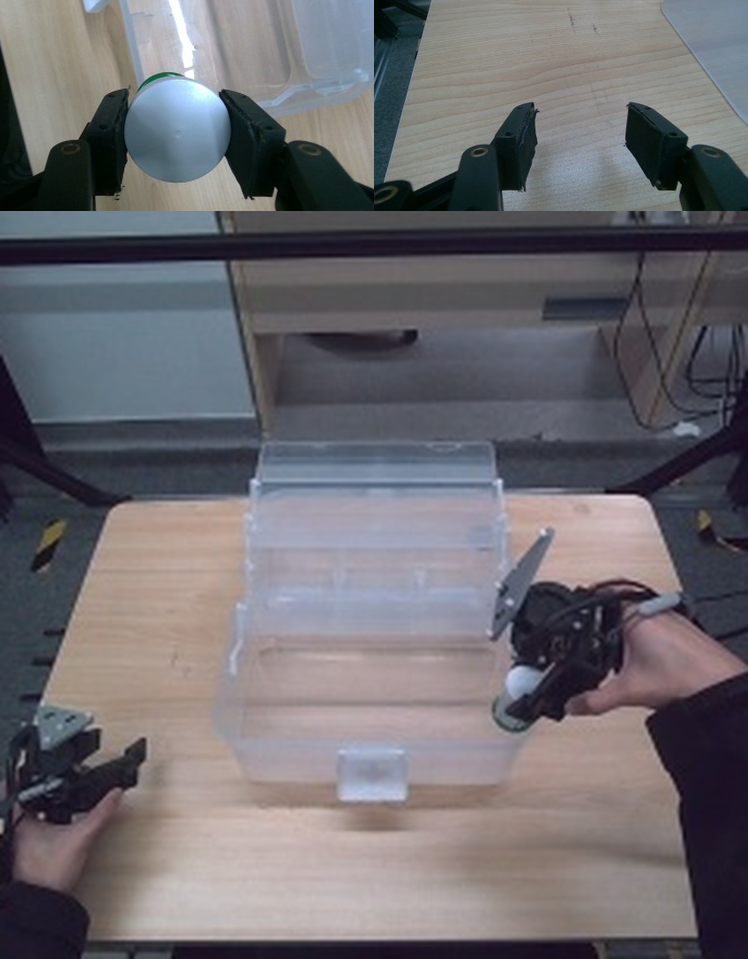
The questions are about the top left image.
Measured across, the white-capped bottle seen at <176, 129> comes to 3.9 centimeters.
